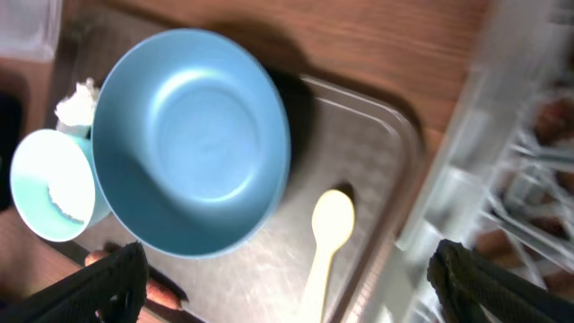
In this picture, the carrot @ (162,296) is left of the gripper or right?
It's left for the carrot @ (162,296).
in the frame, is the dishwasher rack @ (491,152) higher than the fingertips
Yes.
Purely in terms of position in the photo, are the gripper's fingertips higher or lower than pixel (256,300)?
The gripper's fingertips are higher in the photo.
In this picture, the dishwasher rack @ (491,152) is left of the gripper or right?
It's right for the dishwasher rack @ (491,152).
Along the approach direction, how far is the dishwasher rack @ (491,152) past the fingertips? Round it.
That'd be 8 cm.
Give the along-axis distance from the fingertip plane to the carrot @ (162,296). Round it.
Looks like 16 cm.
